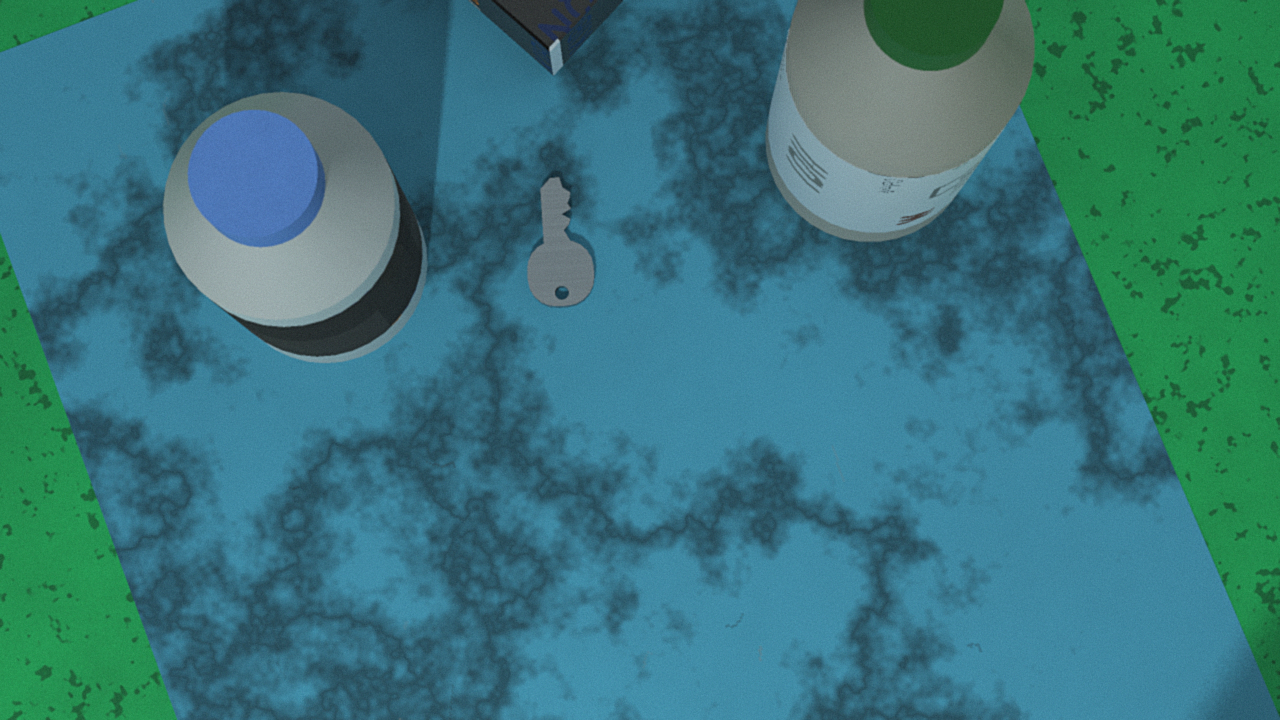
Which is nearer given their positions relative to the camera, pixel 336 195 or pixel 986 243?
pixel 336 195

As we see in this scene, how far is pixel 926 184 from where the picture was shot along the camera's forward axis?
22.04 inches

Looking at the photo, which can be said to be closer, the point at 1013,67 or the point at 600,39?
the point at 1013,67

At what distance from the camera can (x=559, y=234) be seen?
634 millimetres

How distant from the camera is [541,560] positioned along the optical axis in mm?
625

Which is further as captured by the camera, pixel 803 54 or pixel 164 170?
pixel 164 170

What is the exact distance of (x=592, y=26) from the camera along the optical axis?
63.6cm

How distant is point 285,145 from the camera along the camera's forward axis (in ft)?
1.687

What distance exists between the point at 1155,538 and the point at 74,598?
11.97 inches

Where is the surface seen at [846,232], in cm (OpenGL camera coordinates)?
(5.8, 3.6, -62.7)

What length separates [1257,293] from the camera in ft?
2.084

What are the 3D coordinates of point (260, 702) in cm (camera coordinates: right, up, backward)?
(-10.6, -9.5, -62.0)

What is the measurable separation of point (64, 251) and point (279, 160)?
148mm

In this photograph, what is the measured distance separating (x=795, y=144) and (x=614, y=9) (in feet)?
0.308

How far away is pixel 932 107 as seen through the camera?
51.8cm

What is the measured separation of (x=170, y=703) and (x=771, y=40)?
0.833 ft

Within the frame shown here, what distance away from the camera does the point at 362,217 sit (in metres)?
0.541
